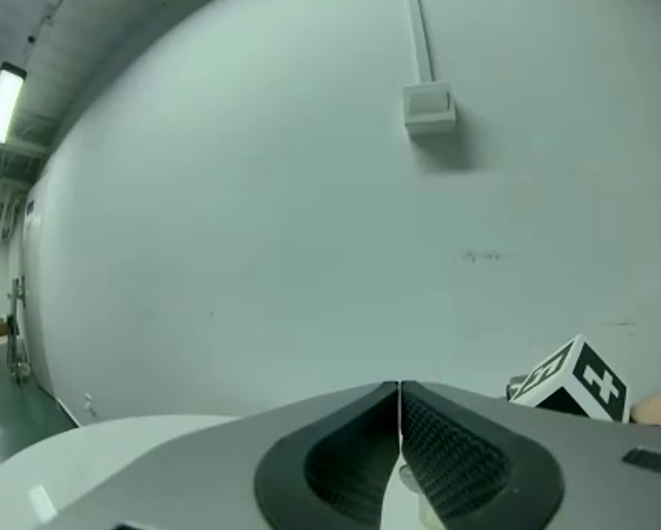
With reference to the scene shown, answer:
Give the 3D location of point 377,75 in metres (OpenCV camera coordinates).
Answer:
(0.076, -0.392, 0.443)

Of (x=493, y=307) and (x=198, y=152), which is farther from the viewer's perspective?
(x=198, y=152)

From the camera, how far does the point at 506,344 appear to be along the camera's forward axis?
334 millimetres

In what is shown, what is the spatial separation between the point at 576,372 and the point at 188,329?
77.2cm

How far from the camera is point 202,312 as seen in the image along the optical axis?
62.7cm

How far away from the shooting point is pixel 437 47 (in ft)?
1.276

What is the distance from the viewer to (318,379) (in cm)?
48.4

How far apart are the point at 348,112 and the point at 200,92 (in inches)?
21.42

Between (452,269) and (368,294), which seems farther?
(368,294)

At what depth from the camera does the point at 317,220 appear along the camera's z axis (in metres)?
0.487

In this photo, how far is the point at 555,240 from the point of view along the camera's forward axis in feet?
0.991

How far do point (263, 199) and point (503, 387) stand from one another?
23.38 inches

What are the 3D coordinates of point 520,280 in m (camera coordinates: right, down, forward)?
(0.302, 0.027, 0.328)

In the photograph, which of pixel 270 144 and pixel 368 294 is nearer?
pixel 368 294

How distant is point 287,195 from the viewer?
1.702 ft

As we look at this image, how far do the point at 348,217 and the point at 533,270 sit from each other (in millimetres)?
337

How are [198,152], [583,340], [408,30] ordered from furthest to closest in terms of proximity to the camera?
[198,152]
[408,30]
[583,340]

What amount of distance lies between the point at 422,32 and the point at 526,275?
0.547 meters

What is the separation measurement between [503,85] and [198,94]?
0.832 metres

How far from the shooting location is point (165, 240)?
0.703 m

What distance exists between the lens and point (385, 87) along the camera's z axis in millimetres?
435

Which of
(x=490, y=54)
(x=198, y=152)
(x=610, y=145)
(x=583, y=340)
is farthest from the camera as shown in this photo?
(x=198, y=152)

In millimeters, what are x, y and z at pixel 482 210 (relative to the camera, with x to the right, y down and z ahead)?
(245, -92, 357)
